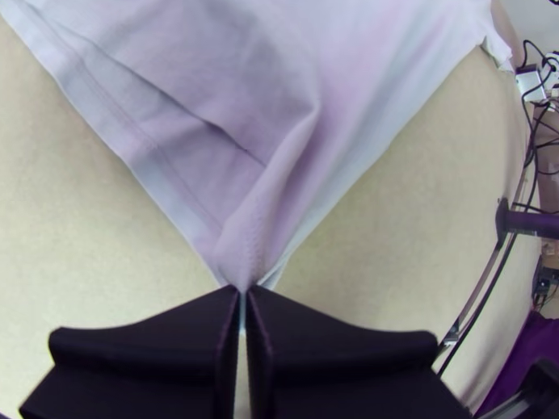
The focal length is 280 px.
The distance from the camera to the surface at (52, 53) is 95 mm.
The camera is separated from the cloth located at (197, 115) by 130 mm.
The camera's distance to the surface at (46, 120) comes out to 100 mm.
